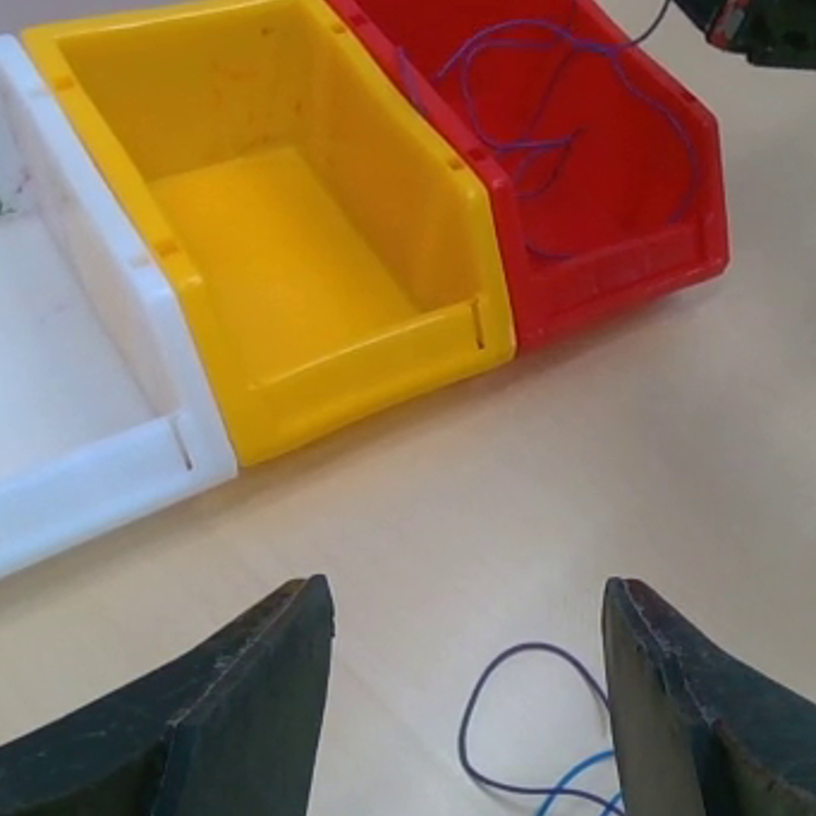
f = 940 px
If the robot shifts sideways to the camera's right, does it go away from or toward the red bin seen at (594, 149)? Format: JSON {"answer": "toward"}
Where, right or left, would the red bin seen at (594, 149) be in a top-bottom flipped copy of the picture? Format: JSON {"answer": "right"}
